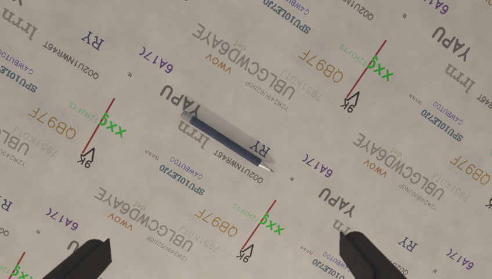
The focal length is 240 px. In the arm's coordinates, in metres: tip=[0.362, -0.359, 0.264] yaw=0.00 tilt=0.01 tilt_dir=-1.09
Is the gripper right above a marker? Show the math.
Marker: at (224, 140)
Going straight down, the gripper lands at: (236, 156)
Offset right in the image ≈ -0.015 m
Offset up in the image ≈ 0.023 m
Image right, in the arm's axes = (cos(yaw), sin(yaw)) = (cos(0.00), sin(0.00)) = (1.000, 0.000)
Image up, in the arm's axes = (-sin(yaw), cos(yaw)) = (0.000, 1.000)
Move = offset right * image right + offset up * image up = -0.015 * (1.000, 0.000) + 0.023 * (0.000, 1.000) = (-0.015, 0.023) m
Goal = tip + move = (0.362, -0.359) + (-0.015, 0.023) = (0.347, -0.336) m
Length of the move = sqrt((-0.015)^2 + 0.023^2) = 0.027 m
Lined up (within 0.02 m)? 0.027 >= 0.02, so no
